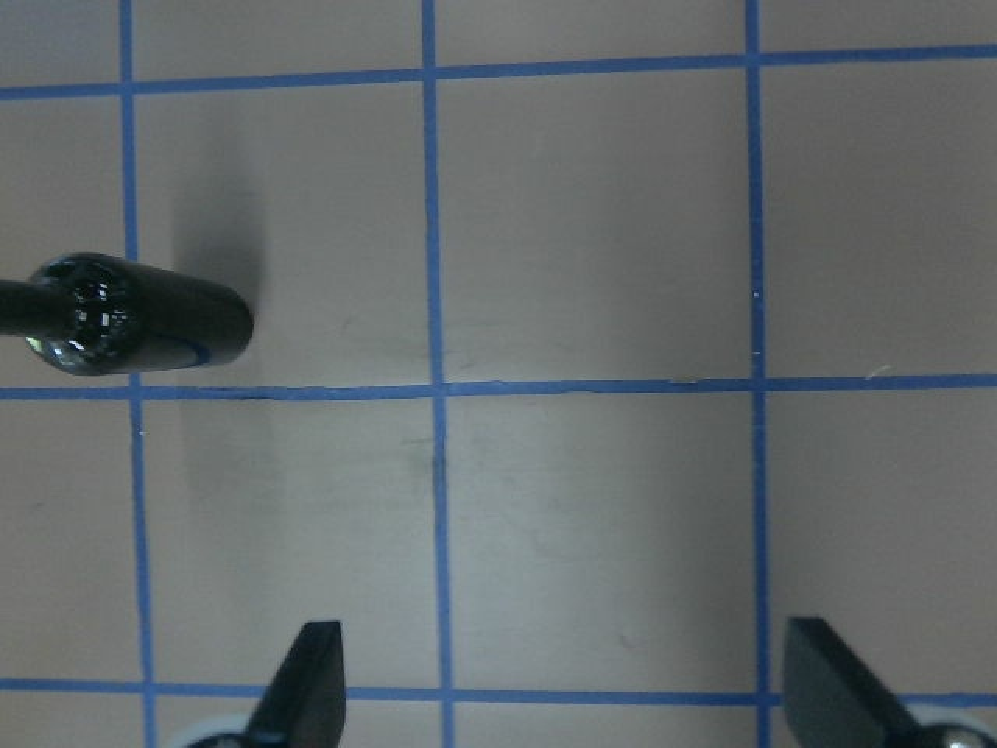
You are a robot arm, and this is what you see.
(1) alignment move for the bottle near (95, 312)? Tell me briefly.
Solution: The move is 23.8 cm left and 6.8 cm up.
(2) What forward advance puts the fingertips level with the bottle near (95, 312)? Tell me briefly.
Solution: Approximately 24.7 cm.
